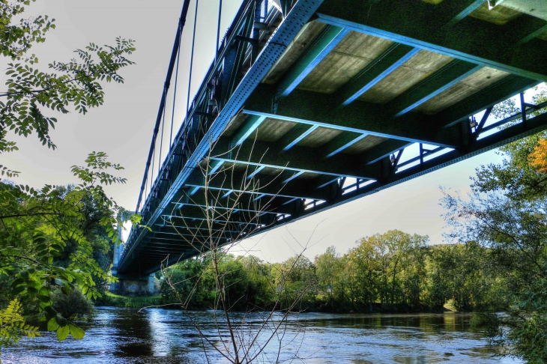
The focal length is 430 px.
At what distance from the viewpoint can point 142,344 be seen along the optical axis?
640 inches

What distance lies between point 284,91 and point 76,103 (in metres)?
5.62

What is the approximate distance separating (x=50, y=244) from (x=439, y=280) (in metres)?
16.7

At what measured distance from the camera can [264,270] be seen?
159 inches

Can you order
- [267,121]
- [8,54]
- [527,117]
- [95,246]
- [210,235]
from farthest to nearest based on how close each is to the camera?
[95,246] > [527,117] > [267,121] > [8,54] > [210,235]

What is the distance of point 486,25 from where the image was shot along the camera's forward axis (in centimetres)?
709

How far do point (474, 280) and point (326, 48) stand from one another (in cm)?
1134

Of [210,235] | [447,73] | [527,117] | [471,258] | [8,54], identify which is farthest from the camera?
[527,117]

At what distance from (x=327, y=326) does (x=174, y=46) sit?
18728mm

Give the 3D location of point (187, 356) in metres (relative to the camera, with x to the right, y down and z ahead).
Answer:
(-2.65, 5.40, 13.30)

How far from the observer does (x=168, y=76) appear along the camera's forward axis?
2569 centimetres

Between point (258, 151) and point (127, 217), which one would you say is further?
point (258, 151)

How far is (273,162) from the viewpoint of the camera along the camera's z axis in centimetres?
1275

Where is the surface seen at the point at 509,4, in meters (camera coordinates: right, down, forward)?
(2.87, -2.16, 5.23)

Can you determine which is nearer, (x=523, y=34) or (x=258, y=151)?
(x=523, y=34)

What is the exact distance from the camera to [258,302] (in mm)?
46969

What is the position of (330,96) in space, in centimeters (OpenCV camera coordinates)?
(133, -200, 1004)

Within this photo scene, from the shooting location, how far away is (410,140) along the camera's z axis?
10.7m

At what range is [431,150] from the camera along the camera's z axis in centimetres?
1182

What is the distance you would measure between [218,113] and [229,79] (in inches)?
35.2

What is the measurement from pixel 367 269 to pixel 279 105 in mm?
59520

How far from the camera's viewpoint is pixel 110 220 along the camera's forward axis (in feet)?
12.2

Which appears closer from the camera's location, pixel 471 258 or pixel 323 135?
pixel 323 135
